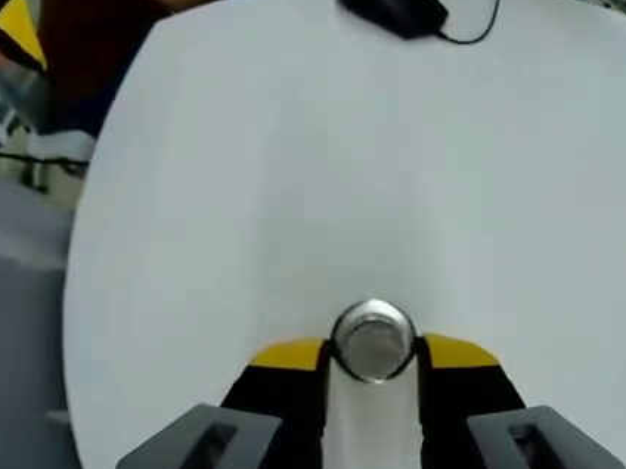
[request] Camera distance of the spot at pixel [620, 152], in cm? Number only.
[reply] 14.0
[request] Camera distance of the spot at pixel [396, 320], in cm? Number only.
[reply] 12.8
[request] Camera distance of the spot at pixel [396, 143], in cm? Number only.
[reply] 17.3
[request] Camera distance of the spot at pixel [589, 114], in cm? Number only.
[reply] 15.4
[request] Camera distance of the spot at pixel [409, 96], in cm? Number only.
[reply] 18.3
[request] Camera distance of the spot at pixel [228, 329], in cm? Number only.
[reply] 15.6
